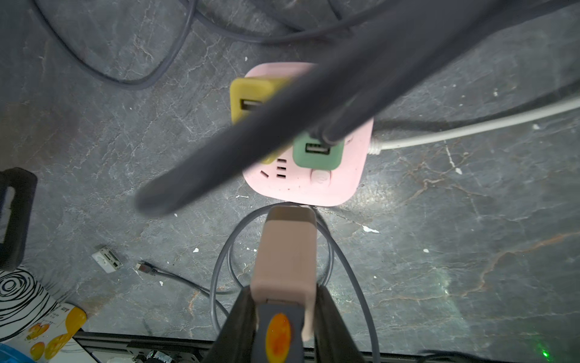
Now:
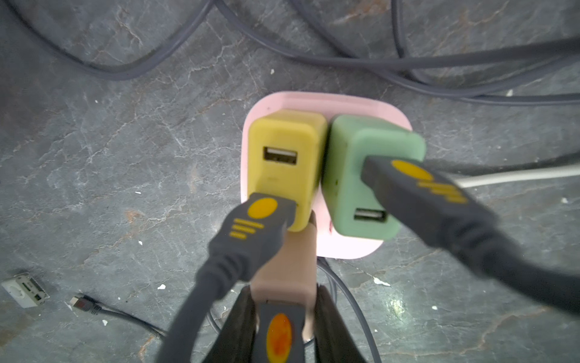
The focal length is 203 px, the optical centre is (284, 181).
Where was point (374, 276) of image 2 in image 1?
[363, 225]
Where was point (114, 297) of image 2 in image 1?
[164, 262]
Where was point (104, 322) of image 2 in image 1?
[161, 283]
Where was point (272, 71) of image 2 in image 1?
[245, 58]
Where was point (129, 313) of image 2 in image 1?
[176, 274]
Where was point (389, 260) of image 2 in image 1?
[373, 208]
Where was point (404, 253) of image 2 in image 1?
[386, 200]
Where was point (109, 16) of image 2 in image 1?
[129, 43]
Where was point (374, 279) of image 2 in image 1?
[363, 227]
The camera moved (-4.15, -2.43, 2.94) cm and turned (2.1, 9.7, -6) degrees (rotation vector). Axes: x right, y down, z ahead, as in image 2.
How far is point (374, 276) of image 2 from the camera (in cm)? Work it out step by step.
In image 1: (363, 225)
Lens distortion: small
Without the rotation = (363, 225) rotated by (-2.1, -9.7, 6) degrees = (321, 237)
Parallax in x = 321 - 374 = -53 px
Pixels from centre = 321 - 284 = 37 px
Depth = (focal length * move right - pixels from centre * move ahead) / parallax = (203 * (-4.15) - 37 * 2.94) / (-53) = (-842.45 - 108.78) / (-53) = -951.23 / (-53) = 17.9 cm
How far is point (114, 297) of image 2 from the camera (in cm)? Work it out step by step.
In image 1: (164, 262)
Lens distortion: small, but non-square pixels can throw off triangulation
Depth by eye ~ 23.5 cm
